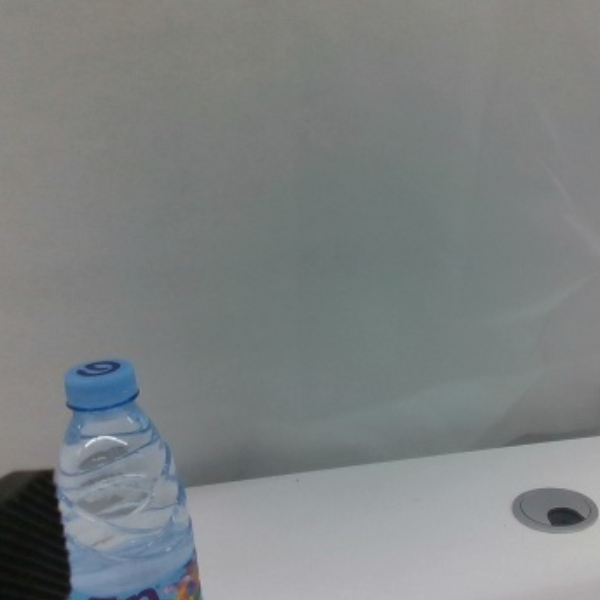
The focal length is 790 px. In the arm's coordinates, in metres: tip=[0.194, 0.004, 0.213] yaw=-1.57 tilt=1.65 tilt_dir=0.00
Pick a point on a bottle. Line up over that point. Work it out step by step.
Bottle: at (122, 492)
Where the gripper would land: below the picture
Offset right in the picture ~ -0.111 m
Offset up in the picture ~ 0.203 m
Picture right, in the arm's axes = (cos(yaw), sin(yaw)) = (cos(-1.57), sin(-1.57)) = (0.001, -1.000)
Picture up, in the arm's axes = (-sin(yaw), cos(yaw)) = (1.000, 0.001)
Move = offset right * picture right + offset up * picture up = -0.111 * (0.001, -1.000) + 0.203 * (1.000, 0.001) = (0.203, 0.111) m
Goal = tip + move = (0.194, 0.004) + (0.203, 0.111) = (0.397, 0.115) m
Length of the move = sqrt(0.203**2 + 0.111**2) = 0.231 m
Lined up already (within 0.02 m)? 0.231 >= 0.02, so no
